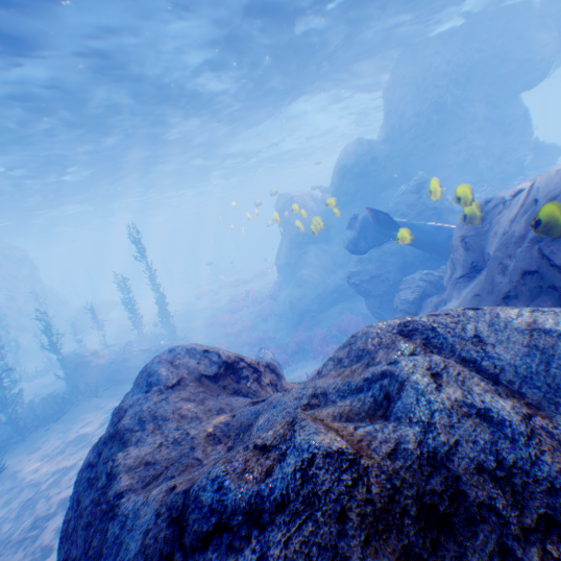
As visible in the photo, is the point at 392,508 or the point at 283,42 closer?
the point at 392,508

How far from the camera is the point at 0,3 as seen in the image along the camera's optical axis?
8933mm

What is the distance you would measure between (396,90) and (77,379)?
24137 millimetres

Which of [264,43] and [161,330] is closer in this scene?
[264,43]

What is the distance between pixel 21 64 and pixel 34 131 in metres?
5.91

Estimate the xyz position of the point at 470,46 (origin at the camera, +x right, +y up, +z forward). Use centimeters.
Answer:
(1093, 1348, 1897)

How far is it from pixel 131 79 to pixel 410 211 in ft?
46.0

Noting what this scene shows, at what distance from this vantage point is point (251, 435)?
2422 mm

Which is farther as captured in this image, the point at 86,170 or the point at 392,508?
the point at 86,170

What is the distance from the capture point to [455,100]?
1992 cm

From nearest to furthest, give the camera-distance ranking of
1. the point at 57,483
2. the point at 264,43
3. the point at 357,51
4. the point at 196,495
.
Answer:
the point at 196,495, the point at 57,483, the point at 264,43, the point at 357,51

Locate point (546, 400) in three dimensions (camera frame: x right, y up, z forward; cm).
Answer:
(160, -72, 203)

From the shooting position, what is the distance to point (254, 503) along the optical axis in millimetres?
1422

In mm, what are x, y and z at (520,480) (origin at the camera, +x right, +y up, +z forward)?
(1143, -948, 1611)

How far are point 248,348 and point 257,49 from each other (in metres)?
15.8

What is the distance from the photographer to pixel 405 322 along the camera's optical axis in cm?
304

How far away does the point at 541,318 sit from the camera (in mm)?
2531

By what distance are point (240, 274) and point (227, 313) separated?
18524 millimetres

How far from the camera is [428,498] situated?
1527 millimetres

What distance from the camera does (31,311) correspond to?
29.7 metres

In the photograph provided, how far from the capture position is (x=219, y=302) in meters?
29.3

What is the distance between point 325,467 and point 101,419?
12.9 metres

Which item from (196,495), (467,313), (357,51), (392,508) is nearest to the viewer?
(392,508)
